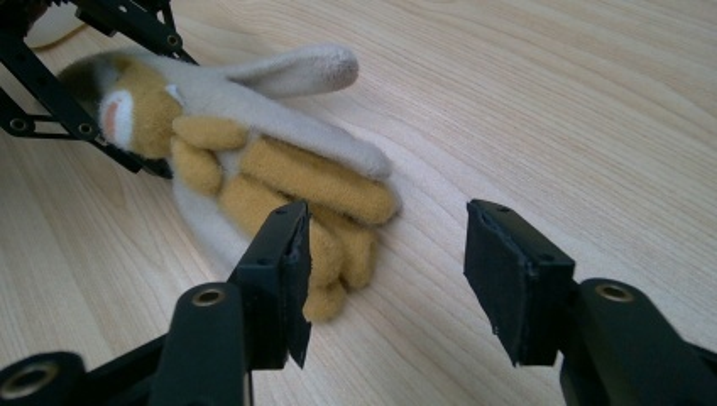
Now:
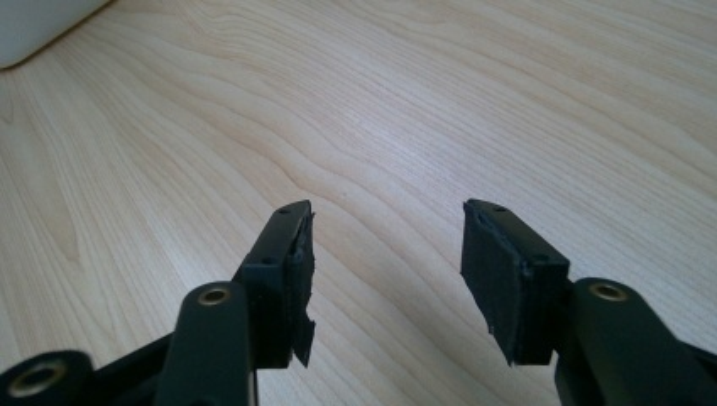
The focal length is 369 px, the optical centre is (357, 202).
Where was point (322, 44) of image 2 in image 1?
[344, 22]
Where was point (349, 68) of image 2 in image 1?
[369, 41]
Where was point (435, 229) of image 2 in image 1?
[453, 169]
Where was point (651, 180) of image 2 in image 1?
[639, 124]
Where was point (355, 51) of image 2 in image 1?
[375, 27]
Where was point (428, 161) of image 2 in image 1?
[444, 115]
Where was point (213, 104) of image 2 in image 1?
hidden
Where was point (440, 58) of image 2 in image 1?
[452, 31]
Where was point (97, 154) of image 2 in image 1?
hidden
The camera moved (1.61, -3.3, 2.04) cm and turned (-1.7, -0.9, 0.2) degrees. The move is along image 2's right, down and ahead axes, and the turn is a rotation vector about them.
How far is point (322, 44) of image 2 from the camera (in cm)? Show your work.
Same point in image 1: (344, 22)
Lens distortion: small
With the camera's turn undone = (344, 22) rotated by (1.7, 0.9, -0.2) degrees = (349, 8)
Parallax in y = 8 − 44 = -36 px
Pixels from centre = 8 − 202 = -194 px
Depth = (focal length × move down − pixels from centre × move ahead) / parallax = (369 × (-3.3) − (-194) × 2.04) / (-36) = (-1217.7 − (-395.76)) / (-36) = -821.94 / (-36) = 22.8 cm
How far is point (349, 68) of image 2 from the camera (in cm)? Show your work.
Same point in image 1: (369, 41)
Lens distortion: small
With the camera's turn undone = (369, 41) rotated by (1.7, 0.9, -0.2) degrees = (374, 28)
Parallax in y = 28 − 68 = -40 px
Pixels from centre = 28 − 202 = -174 px
Depth = (focal length × move down − pixels from centre × move ahead) / parallax = (369 × (-3.3) − (-174) × 2.04) / (-40) = (-1217.7 − (-354.96)) / (-40) = -862.74 / (-40) = 21.6 cm
